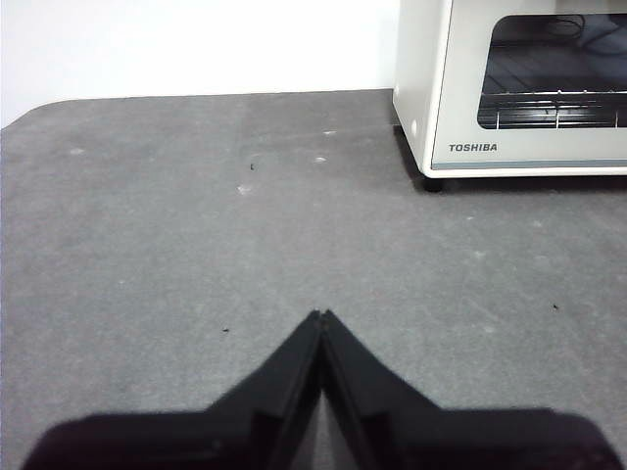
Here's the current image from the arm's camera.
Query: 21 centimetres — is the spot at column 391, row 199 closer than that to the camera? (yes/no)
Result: No
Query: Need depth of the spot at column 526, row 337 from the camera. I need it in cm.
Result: 27.1 centimetres
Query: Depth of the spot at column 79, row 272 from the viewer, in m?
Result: 0.328 metres
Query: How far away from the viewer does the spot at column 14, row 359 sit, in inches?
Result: 10.3 inches
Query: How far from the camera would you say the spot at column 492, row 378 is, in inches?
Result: 9.7 inches
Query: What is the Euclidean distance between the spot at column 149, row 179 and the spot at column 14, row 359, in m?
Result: 0.228 metres
